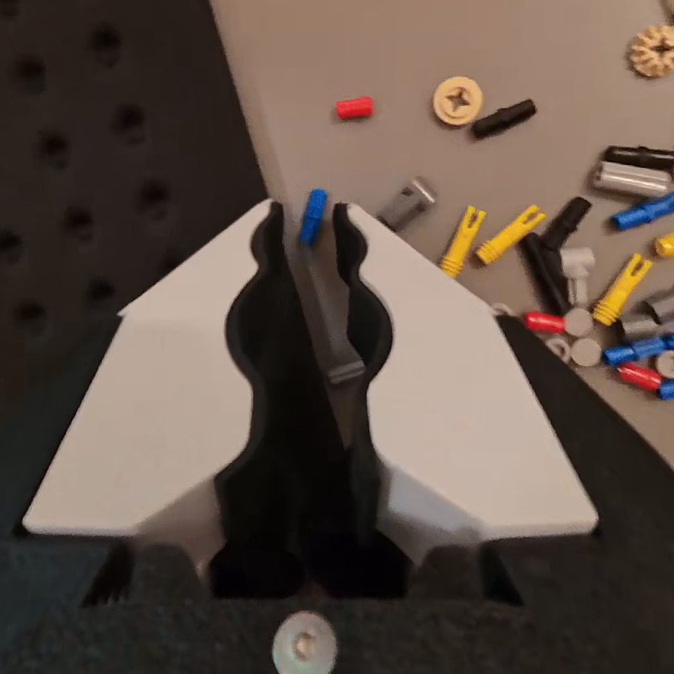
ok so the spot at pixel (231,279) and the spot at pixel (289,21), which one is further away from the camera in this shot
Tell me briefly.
The spot at pixel (289,21), I'd say.
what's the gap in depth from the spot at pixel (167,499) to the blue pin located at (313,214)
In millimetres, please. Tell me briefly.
Something like 88mm.
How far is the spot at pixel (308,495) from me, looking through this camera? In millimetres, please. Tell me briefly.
About 167mm.
